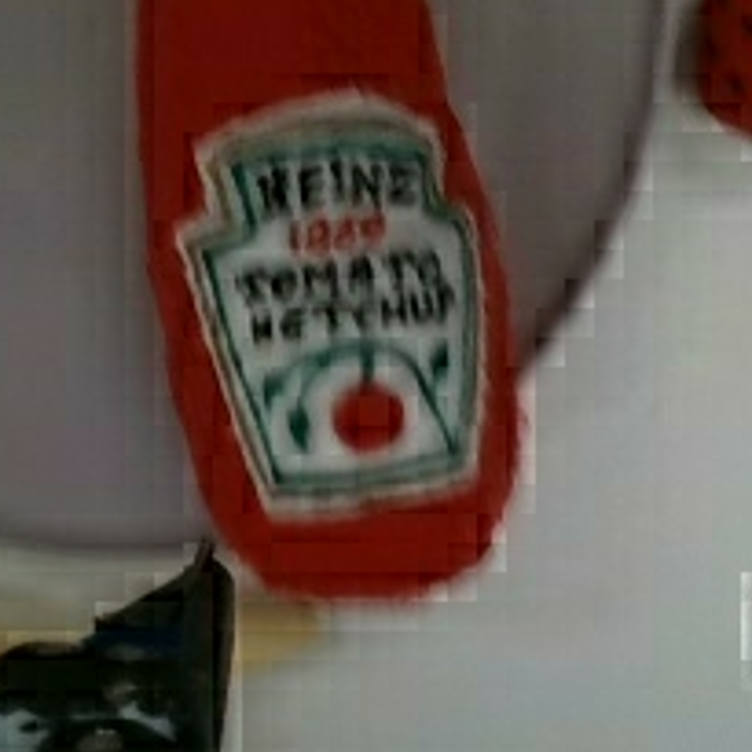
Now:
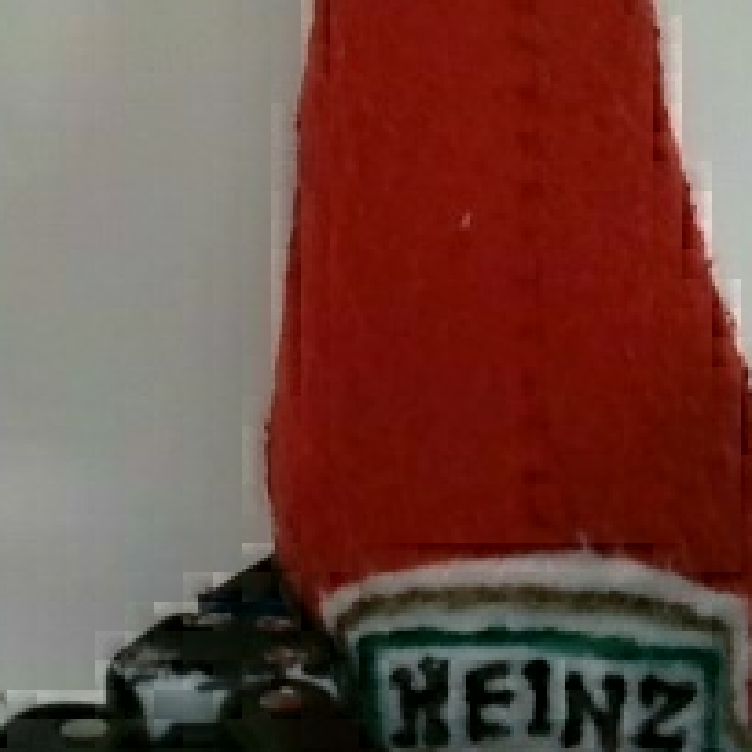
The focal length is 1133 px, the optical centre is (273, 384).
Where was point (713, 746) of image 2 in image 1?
moved
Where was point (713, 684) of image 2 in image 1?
moved
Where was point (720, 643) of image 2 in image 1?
moved
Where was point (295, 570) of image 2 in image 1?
moved
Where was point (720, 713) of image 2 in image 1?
moved
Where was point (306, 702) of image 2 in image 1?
on the gripper
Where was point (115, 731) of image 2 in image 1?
on the gripper
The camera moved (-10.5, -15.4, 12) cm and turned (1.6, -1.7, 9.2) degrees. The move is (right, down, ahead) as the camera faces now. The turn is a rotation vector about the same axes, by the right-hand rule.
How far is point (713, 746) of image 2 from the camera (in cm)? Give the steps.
In image 1: it moved, so can't triangulate
Estimated depth ≈ 12.3 cm
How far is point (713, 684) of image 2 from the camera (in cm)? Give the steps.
In image 1: it moved, so can't triangulate
Estimated depth ≈ 12.4 cm
